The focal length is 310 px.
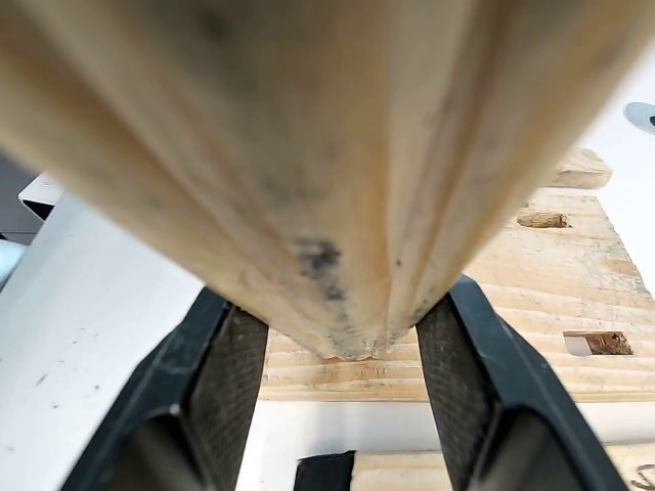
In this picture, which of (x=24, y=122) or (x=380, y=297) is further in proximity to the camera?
(x=380, y=297)

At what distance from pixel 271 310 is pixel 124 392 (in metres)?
0.031

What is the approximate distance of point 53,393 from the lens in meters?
0.179

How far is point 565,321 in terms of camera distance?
0.508 ft

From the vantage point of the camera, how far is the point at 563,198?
216mm

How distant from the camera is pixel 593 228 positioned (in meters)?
0.197

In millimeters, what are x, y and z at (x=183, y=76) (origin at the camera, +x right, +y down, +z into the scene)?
(-20, -24, 41)

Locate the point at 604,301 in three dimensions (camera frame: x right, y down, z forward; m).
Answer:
(0.140, 0.025, 0.161)

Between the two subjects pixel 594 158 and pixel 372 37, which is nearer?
pixel 372 37

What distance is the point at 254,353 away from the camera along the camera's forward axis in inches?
3.00

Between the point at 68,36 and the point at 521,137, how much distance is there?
0.063 metres

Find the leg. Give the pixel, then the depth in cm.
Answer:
(338, 153), 4.7 cm

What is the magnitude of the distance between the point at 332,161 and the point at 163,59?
26 millimetres

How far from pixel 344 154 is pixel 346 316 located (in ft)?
0.126

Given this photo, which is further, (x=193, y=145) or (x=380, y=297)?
(x=380, y=297)

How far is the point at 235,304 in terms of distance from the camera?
0.068 meters

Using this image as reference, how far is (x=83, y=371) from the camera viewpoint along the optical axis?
18.5 cm

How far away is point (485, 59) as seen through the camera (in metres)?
0.040
